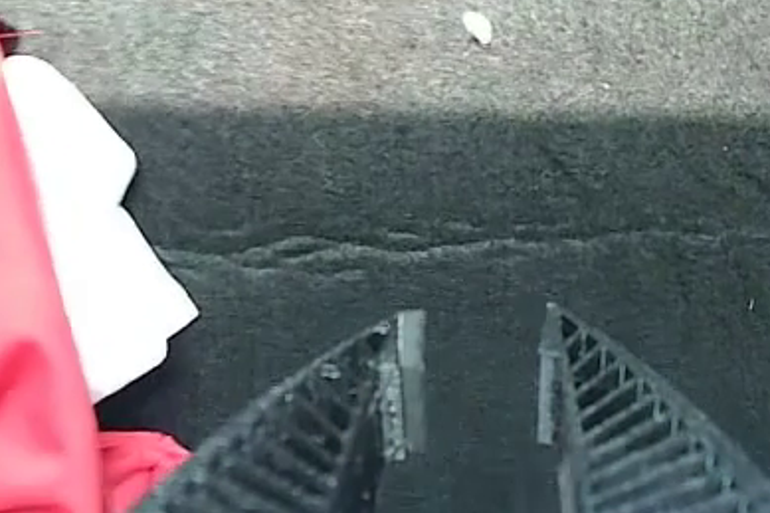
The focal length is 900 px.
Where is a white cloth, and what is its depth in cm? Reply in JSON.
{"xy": [80, 232], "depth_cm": 25.4}
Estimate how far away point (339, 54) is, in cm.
26.2
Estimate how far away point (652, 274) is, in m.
0.268
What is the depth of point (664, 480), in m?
0.098
